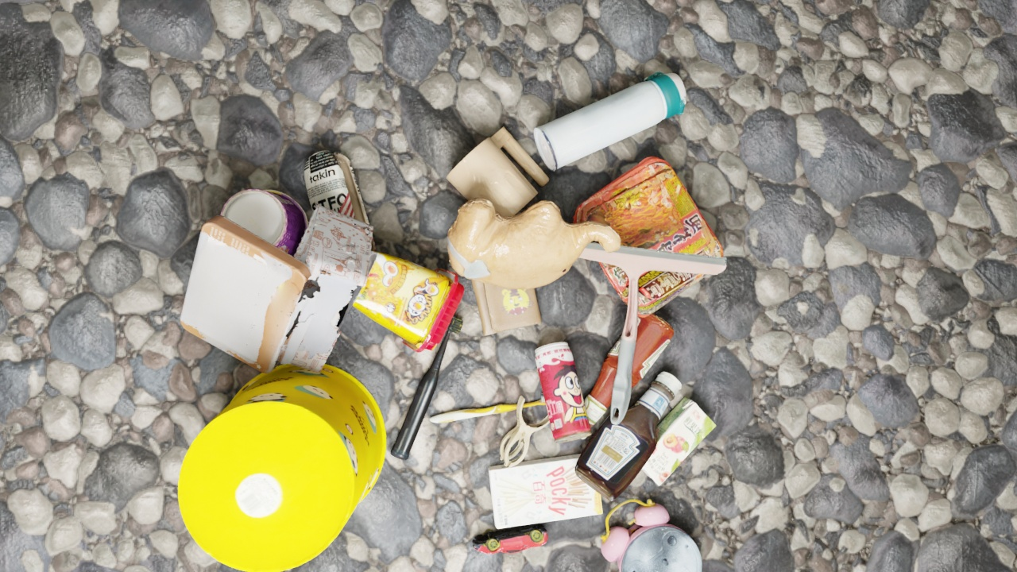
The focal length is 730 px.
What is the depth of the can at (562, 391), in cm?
102.0
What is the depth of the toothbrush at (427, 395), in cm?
102.9
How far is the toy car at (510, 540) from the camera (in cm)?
102.5
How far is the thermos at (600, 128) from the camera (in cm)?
105.1
